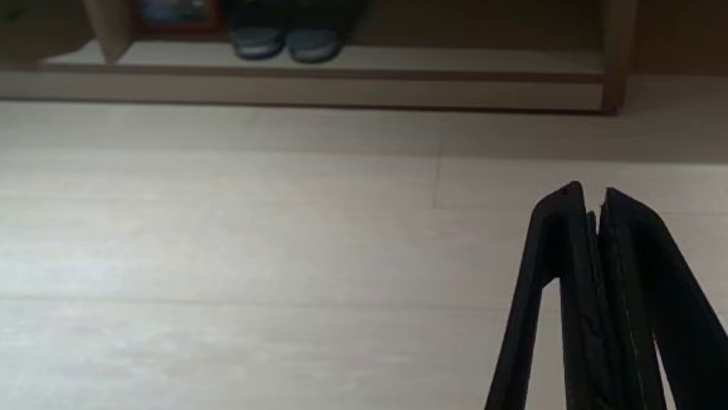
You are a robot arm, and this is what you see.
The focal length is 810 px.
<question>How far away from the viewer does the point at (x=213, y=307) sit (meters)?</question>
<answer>1.054 m.</answer>
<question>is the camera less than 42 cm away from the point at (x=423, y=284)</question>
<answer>Nope.</answer>
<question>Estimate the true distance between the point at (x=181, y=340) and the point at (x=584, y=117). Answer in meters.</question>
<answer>0.705 m.</answer>
